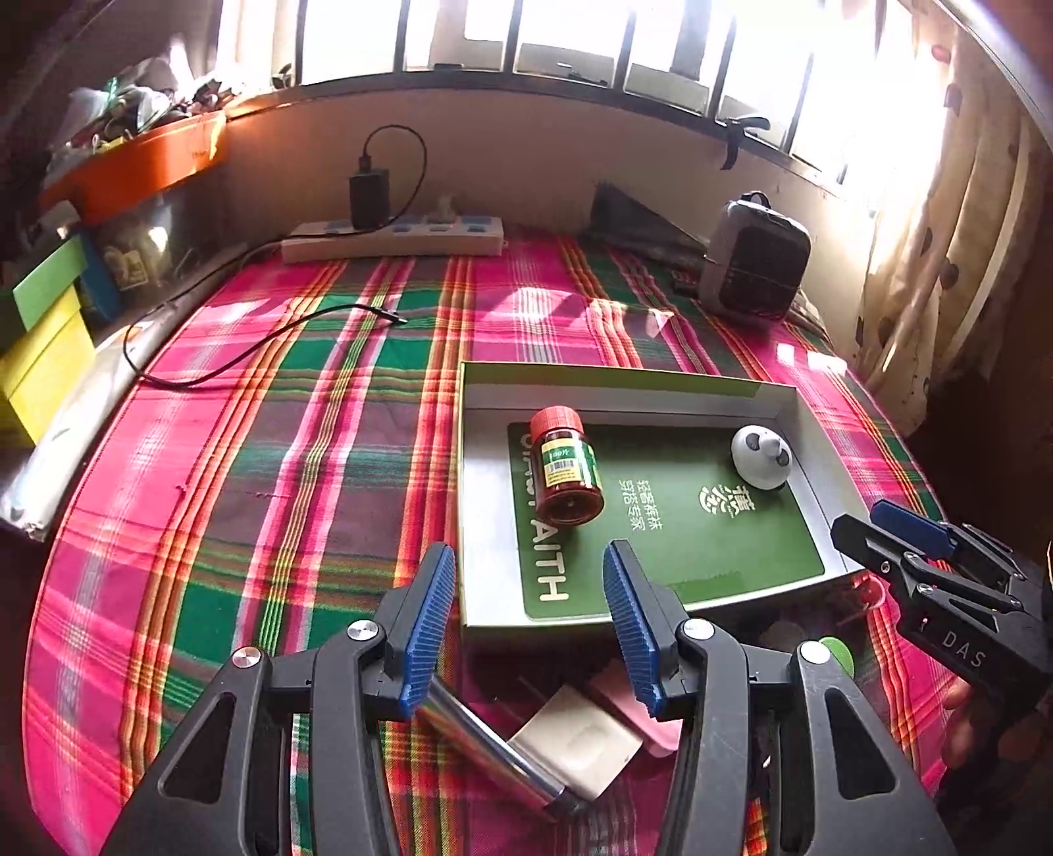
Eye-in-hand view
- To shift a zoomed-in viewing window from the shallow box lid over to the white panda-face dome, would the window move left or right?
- Right.
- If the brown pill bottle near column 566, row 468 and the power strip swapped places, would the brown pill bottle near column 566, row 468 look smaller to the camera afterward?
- Yes.
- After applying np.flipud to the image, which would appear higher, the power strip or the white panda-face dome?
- The white panda-face dome.
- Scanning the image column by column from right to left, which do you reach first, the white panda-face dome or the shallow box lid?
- The white panda-face dome.
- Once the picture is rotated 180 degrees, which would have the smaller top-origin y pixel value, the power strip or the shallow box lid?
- The shallow box lid.
